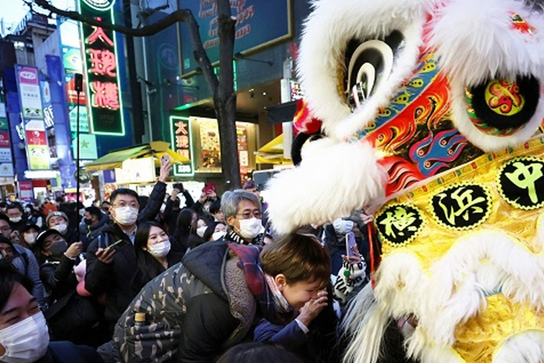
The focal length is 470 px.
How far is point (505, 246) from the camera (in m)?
1.201
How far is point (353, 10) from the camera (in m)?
1.271
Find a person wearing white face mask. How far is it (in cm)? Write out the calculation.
Location: (117, 255)
Opposite edges: (105, 335), (129, 190)
Span in the image = √((129 − 105)² + (335 − 190)²) = 147 px
Real span ≈ 85.2 cm
Distance = focal length × real span ÷ span in the image = 470 × 85.2 ÷ 147 = 272.4 cm
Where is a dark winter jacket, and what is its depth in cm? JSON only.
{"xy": [182, 323], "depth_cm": 175.9}
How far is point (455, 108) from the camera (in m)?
1.250
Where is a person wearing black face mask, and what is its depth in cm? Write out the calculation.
Location: (64, 292)
Opposite edges: (47, 230), (84, 344)
Span in the image = √((84 − 47)² + (344 − 230)²) = 120 px
Real span ≈ 69.8 cm
Distance = focal length × real span ÷ span in the image = 470 × 69.8 ÷ 120 = 273.4 cm
